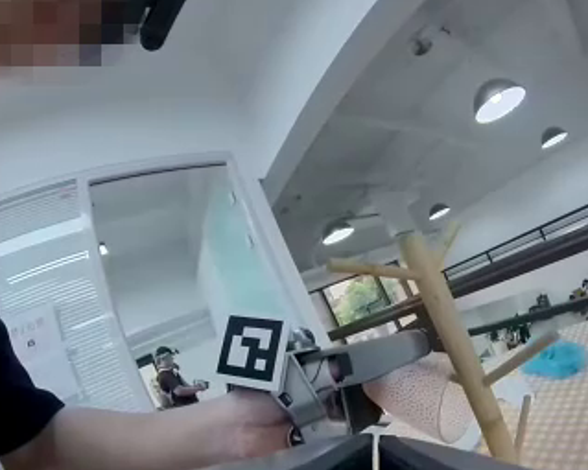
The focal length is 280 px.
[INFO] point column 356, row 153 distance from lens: 4.80 meters.
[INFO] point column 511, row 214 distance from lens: 5.25 meters.
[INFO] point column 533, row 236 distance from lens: 4.81 meters.
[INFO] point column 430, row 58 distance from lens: 3.19 meters.
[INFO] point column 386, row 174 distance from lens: 5.70 meters.
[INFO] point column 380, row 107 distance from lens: 3.91 meters.
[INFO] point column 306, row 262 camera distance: 5.70 meters.
